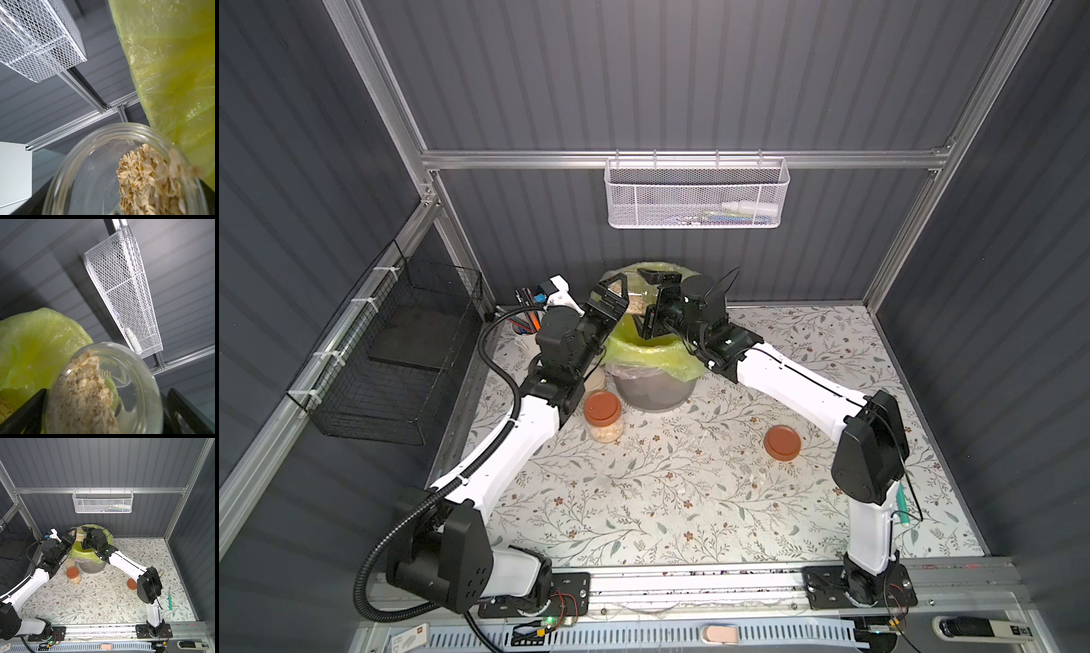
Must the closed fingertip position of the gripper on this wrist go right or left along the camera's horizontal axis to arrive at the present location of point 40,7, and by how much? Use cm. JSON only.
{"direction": "left", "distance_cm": 9.5}

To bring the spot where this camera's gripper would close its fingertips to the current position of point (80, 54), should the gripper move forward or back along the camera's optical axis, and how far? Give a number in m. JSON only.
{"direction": "forward", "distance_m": 0.122}

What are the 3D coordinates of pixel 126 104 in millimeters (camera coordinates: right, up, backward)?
(104, 14, -638)

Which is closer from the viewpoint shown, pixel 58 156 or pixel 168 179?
pixel 168 179

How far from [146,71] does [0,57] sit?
0.202 metres

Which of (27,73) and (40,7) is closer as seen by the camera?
(40,7)

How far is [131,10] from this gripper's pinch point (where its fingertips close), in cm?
12.6

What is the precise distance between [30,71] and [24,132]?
1.695 feet

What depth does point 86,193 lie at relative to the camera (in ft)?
0.229

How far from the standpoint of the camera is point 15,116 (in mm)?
524

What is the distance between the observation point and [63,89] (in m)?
0.471

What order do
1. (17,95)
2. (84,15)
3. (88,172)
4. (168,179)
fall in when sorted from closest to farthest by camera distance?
1. (168,179)
2. (88,172)
3. (84,15)
4. (17,95)

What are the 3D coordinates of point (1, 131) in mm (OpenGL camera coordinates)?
(-430, -93, -583)

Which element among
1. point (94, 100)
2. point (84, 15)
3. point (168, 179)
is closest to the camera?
point (168, 179)

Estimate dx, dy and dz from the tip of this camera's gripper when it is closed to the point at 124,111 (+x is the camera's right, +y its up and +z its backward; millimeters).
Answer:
(81, 30, -547)

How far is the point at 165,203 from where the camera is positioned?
2.25 inches

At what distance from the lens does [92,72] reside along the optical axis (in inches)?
17.16

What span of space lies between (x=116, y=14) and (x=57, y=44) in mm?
119

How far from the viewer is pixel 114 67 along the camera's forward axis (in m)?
0.441

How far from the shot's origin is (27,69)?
22.1 centimetres

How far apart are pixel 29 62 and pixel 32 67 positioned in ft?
0.035

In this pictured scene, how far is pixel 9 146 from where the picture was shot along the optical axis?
682 millimetres

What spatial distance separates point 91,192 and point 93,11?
0.324 metres

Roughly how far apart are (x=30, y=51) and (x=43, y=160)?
64.9cm

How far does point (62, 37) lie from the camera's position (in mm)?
186

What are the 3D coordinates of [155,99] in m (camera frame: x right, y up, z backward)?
(0.058, 0.009, -0.139)
